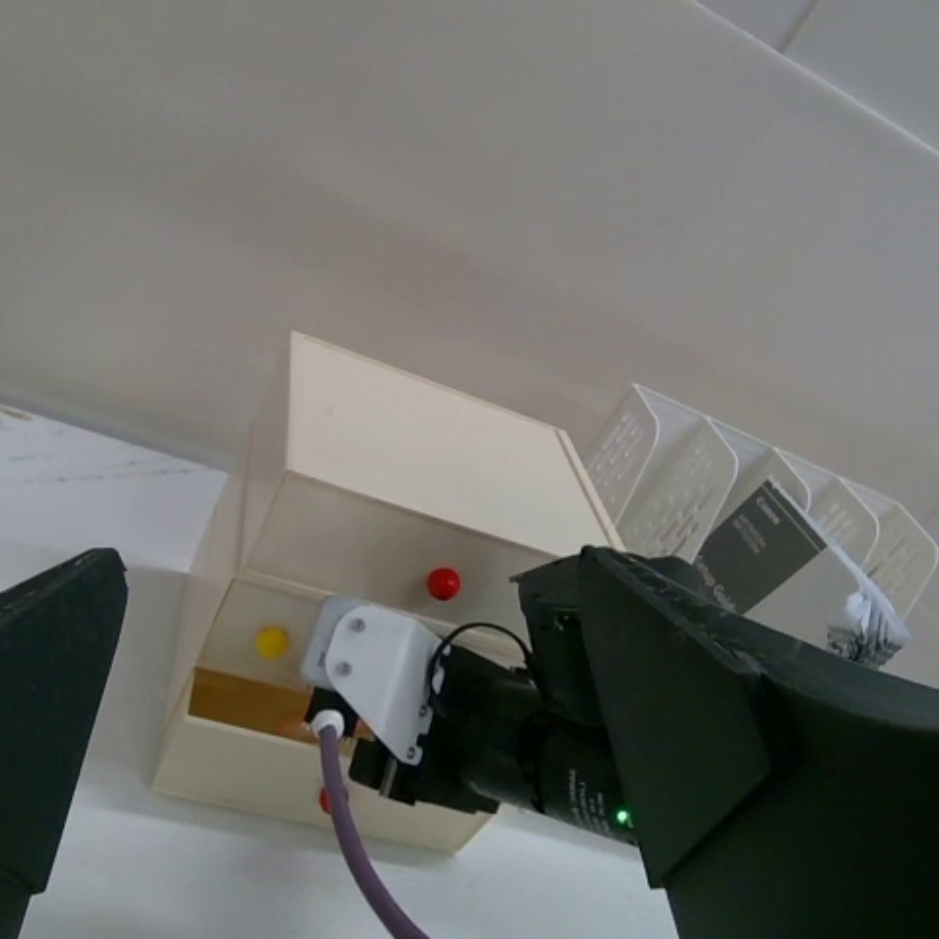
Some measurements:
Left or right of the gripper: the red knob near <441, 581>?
right
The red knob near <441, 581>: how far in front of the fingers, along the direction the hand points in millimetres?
149 mm
